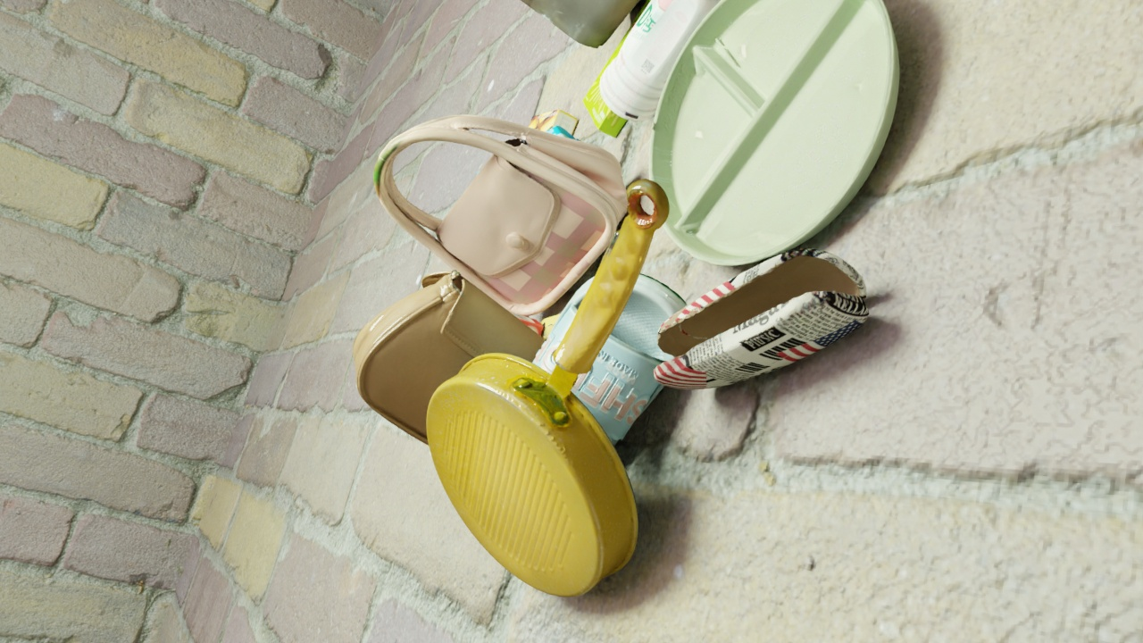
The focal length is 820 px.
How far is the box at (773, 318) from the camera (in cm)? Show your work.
Opposite edges: (654, 378), (860, 275)
Actual size ≈ 15.1 cm
Size in pixels = √((860 − 654)² + (378 − 275)²) = 230 px
Distance from the camera = focal length × actual size / size in pixels = 820 × 15.1 / 230 = 53.8 cm
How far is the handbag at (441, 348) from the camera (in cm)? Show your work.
Opposite edges: (368, 406), (496, 302)
Actual size ≈ 15.5 cm
Size in pixels = √((496 − 368)² + (406 − 302)²) = 165 px
Distance from the camera = focal length × actual size / size in pixels = 820 × 15.5 / 165 = 77.0 cm
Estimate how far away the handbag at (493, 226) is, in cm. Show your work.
Opposite edges: (406, 130), (589, 269)
Actual size ≈ 22.9 cm
Size in pixels = √((589 − 406)² + (269 − 130)²) = 230 px
Distance from the camera = focal length × actual size / size in pixels = 820 × 22.9 / 230 = 81.6 cm
